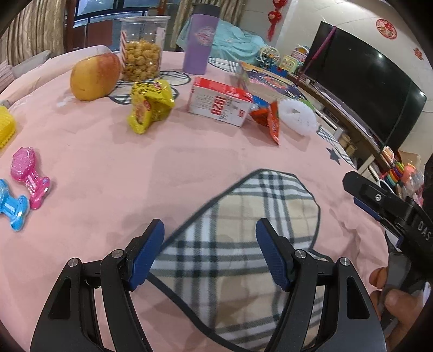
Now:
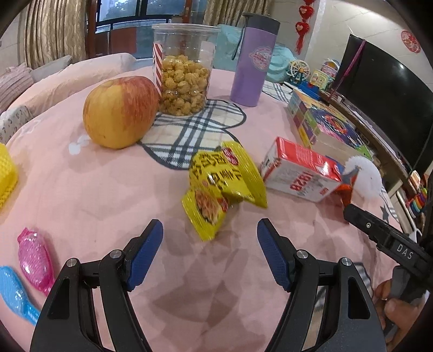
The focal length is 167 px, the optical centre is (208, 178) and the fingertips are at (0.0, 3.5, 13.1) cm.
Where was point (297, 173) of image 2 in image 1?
[211, 97]
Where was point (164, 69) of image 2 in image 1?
[127, 49]
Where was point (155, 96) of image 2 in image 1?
[119, 65]
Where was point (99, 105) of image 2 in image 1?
[81, 68]
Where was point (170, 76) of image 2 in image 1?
[131, 53]
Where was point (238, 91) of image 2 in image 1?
[188, 64]
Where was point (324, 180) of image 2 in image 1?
[236, 102]
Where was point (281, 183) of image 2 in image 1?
[202, 108]
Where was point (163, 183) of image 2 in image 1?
[117, 111]
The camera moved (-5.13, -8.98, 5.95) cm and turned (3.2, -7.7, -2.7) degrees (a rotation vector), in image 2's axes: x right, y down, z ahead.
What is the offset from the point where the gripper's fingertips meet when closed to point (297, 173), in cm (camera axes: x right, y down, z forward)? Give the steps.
Match in image 1: (211, 97)
Lens distortion: too large to triangulate
Depth ~ 14.6 cm
Right of the camera ~ 8.6 cm
Down from the camera ~ -0.5 cm
From the fingertips = (right, down, depth) - fingertips = (8.6, -0.5, 14.6) - (0.0, 3.5, 13.1) = (8.6, -4.0, 1.5) cm
Is that point where the fingertips would close? no
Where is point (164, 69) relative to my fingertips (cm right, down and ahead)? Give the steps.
Match in image 1: (127, 49)
Lens distortion: too large to triangulate
Depth ~ 19.7 cm
Right of the camera ~ -6.3 cm
Down from the camera ~ -15.6 cm
From the fingertips = (right, down, depth) - fingertips = (-6.3, -15.6, 19.7) - (0.0, 3.5, 13.1) = (-6.3, -19.1, 6.6) cm
Is that point where the fingertips would close? no
